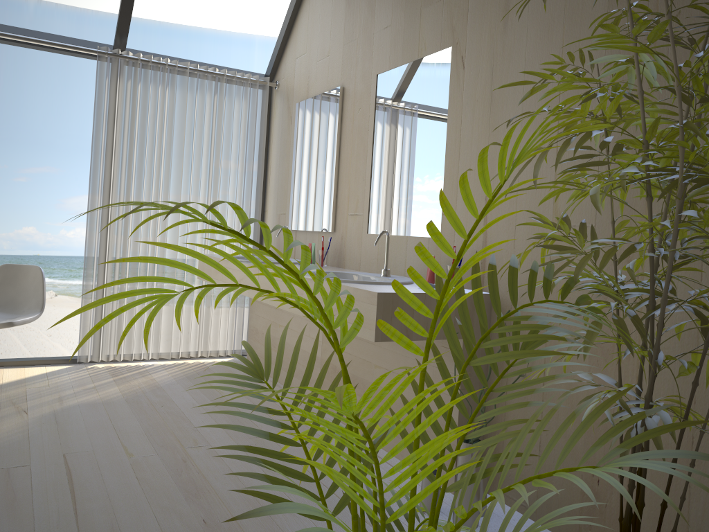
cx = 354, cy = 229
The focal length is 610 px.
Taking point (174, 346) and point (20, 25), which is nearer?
point (174, 346)

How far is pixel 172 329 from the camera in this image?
425 centimetres

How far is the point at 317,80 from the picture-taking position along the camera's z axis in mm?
3987

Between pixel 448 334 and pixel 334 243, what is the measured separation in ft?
8.94

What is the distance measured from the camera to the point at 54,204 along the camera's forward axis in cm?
1320

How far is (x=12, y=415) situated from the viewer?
2.95 meters

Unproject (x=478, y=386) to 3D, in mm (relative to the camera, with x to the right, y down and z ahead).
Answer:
(487, 617, 2400)

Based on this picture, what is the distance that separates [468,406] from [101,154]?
2911mm

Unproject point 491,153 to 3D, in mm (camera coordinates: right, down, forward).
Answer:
(555, -306, 2473)

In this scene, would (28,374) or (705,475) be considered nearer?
(705,475)

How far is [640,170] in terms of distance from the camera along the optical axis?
0.89 meters

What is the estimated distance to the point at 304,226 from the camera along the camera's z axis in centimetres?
398

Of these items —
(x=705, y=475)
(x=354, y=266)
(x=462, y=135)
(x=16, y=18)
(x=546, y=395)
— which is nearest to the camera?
(x=705, y=475)

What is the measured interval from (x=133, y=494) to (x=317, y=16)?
3047mm

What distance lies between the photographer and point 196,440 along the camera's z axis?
2.77 meters

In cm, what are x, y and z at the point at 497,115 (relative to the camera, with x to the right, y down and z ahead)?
(57, -46, 246)

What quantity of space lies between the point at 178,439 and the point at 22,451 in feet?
2.05

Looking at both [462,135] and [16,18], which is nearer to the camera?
[462,135]

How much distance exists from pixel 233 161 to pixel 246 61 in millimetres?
10643

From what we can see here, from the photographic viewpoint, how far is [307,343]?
3.58 m

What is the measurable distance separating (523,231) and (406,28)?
1.34 m

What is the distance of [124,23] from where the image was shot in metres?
4.03

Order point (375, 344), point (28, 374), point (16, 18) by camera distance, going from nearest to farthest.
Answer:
1. point (375, 344)
2. point (28, 374)
3. point (16, 18)
